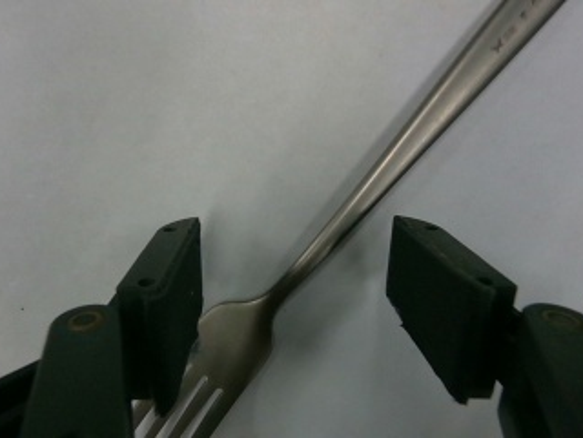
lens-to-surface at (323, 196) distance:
0.11 m.
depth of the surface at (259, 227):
0.11 m.
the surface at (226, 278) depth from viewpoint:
0.11 m.
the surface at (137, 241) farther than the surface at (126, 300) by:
0.05 m.
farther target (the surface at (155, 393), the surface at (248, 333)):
The surface at (248, 333).
